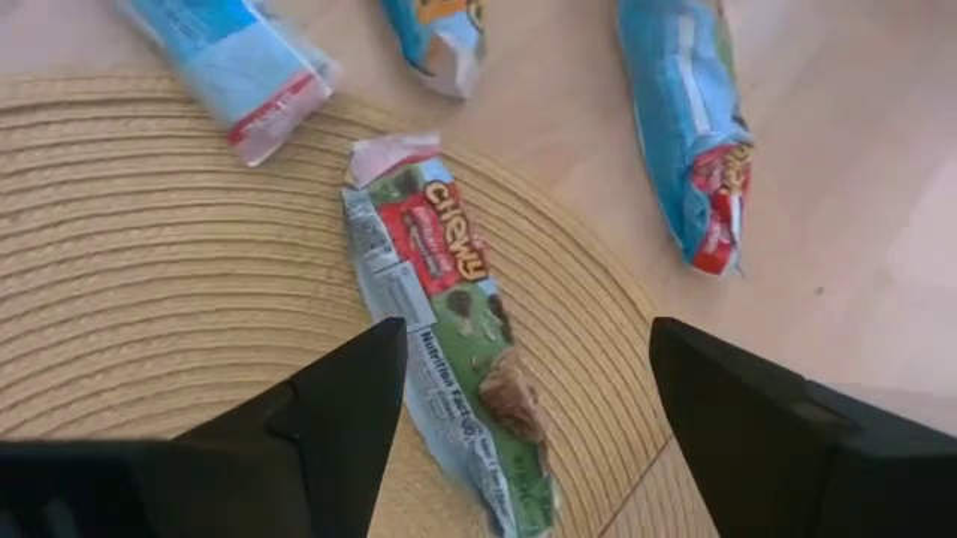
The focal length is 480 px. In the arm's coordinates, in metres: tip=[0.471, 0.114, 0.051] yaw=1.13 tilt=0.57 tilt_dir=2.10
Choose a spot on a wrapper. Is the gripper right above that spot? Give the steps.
Wrapper: at (426, 283)
Where the gripper would land: (480, 342)
Gap right in the picture ≈ -0.015 m
Gap up in the picture ≈ 0.016 m
Picture right, in the arm's axes = (cos(yaw), sin(yaw)) = (cos(1.13), sin(1.13)) = (0.427, 0.904)
Picture up, in the arm's axes = (-sin(yaw), cos(yaw)) = (-0.904, 0.427)
Move = gap right × picture right + gap up × picture up = -0.015 × (0.427, 0.904) + 0.016 × (-0.904, 0.427) = (-0.021, -0.007) m
New position = tip + move = (0.471, 0.114) + (-0.021, -0.007) = (0.450, 0.107) m
Distance to move = √((-0.021)² + (-0.007)²) = 0.022 m
Lined up (within 0.02 m)? 0.022 ≥ 0.02, so no
